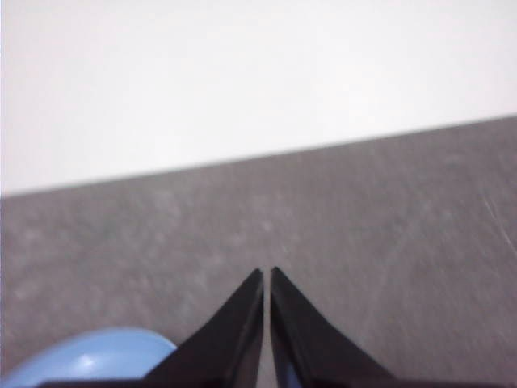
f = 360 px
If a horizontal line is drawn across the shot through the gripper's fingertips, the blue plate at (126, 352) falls below it.
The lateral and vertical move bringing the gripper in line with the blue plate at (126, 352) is 12.7 cm to the left and 18.4 cm down.
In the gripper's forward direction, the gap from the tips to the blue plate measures 15.5 cm.
